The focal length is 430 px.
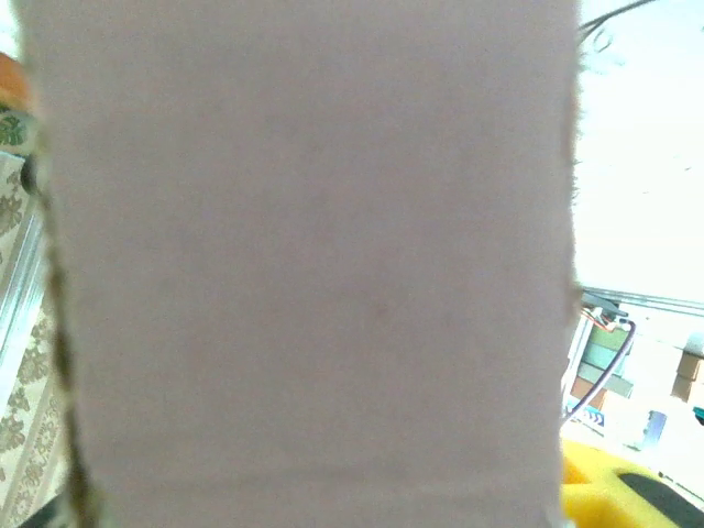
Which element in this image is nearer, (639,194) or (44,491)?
(639,194)

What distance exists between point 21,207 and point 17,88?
58.8 centimetres

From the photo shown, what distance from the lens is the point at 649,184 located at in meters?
0.12

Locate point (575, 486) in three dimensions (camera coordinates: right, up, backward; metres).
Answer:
(0.031, -0.032, -0.060)

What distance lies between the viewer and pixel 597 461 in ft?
0.22

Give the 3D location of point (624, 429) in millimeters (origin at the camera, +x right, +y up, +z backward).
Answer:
(766, -472, -1210)

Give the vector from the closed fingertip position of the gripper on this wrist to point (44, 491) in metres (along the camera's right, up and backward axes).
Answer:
(-0.588, -0.394, -0.710)

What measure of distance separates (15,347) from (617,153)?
0.97 metres

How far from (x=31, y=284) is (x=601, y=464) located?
0.94 m

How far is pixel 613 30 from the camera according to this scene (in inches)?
2.59

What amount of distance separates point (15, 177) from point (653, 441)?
62.98 inches

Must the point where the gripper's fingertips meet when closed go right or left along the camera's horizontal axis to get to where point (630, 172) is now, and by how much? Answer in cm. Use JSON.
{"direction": "right", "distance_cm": 7.3}

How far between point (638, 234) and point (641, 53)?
0.12 meters

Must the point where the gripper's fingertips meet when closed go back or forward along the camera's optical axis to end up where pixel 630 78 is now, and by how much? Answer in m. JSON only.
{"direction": "back", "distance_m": 0.017}

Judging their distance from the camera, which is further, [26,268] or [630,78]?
[26,268]

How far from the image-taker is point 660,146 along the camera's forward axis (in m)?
0.10

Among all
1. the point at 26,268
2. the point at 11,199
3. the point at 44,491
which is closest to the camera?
the point at 11,199

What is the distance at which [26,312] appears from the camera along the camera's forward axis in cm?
77.1

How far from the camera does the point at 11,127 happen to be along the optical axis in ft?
1.17

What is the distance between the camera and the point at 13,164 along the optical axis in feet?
2.20

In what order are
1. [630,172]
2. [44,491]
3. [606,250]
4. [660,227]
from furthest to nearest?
[44,491] > [606,250] > [660,227] > [630,172]

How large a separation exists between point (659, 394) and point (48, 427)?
146.6cm

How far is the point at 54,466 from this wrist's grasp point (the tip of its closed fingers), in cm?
97.6

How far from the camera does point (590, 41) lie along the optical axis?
0.230ft

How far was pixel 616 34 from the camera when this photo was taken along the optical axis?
6.7 centimetres

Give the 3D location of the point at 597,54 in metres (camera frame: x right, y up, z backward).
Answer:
(0.042, 0.036, -0.073)

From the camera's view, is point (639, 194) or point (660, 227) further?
point (660, 227)
